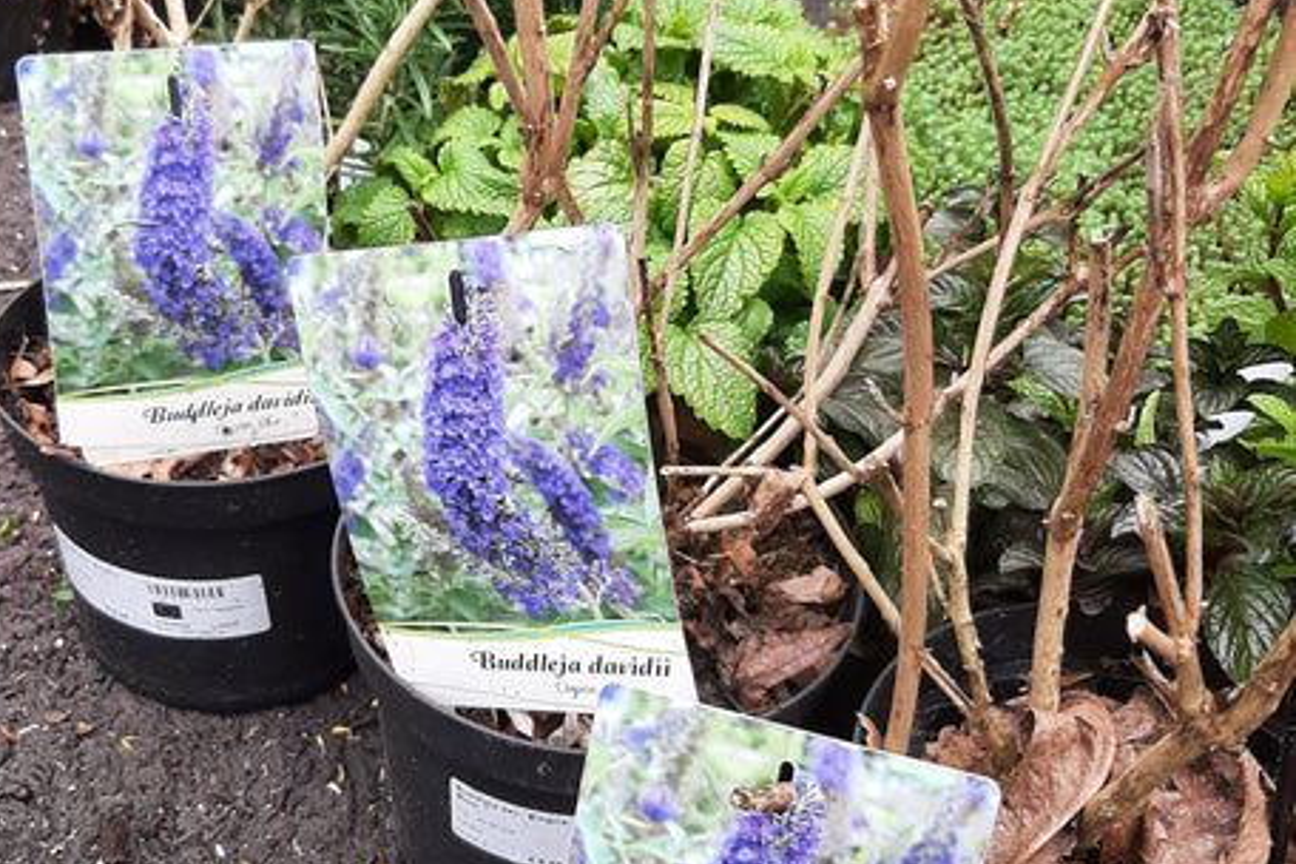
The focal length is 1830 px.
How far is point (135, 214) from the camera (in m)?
0.611
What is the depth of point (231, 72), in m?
0.605
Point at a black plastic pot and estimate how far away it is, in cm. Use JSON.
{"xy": [493, 797], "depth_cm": 58.2}
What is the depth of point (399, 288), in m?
0.523
